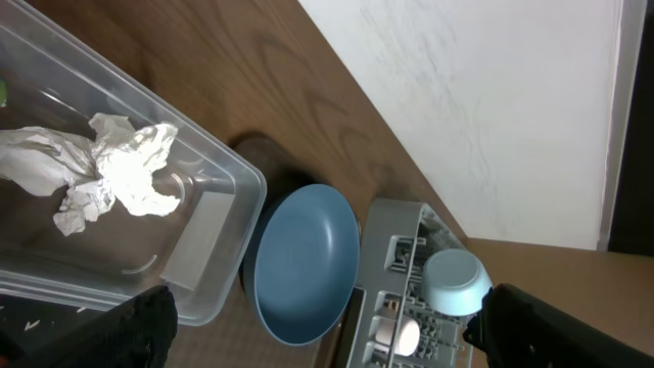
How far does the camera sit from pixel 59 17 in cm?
25.7

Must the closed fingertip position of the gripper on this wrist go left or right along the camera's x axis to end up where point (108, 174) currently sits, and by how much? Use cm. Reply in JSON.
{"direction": "left", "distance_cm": 14.9}

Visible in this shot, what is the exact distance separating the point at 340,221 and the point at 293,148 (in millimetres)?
128

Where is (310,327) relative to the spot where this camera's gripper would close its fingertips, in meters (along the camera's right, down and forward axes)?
(-0.025, 0.154, 0.341)

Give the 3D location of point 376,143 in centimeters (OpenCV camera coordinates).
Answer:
(9.1, -8.0, 64.6)

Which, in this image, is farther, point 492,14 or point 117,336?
point 492,14

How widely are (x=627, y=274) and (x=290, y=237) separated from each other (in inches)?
37.96

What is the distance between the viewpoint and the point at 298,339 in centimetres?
40.6

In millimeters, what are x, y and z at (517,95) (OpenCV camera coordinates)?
(290, -138, 508)

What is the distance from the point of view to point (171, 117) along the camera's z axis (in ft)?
0.758

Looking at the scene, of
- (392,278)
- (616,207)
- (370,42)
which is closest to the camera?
(370,42)

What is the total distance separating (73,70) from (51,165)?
0.069 m

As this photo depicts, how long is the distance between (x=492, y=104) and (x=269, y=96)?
363mm

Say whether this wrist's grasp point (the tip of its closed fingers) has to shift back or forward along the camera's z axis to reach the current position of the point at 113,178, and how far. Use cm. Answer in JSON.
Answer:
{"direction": "forward", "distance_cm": 13.1}

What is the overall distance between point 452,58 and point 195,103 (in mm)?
360

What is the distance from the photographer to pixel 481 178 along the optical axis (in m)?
0.768

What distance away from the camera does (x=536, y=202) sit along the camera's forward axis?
79.7 centimetres

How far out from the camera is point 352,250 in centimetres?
50.5

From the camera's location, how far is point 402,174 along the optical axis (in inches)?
29.10

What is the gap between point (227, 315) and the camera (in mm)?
380

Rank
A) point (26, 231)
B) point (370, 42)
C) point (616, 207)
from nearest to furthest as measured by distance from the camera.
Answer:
point (26, 231) → point (370, 42) → point (616, 207)

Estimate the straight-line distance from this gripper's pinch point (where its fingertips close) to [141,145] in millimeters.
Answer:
199

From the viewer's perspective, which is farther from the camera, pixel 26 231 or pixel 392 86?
pixel 392 86

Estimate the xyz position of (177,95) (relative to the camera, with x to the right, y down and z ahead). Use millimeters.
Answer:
(-153, -90, 332)

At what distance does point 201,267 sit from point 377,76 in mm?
423

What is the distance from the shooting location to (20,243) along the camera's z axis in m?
0.240

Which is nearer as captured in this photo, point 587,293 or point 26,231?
point 26,231
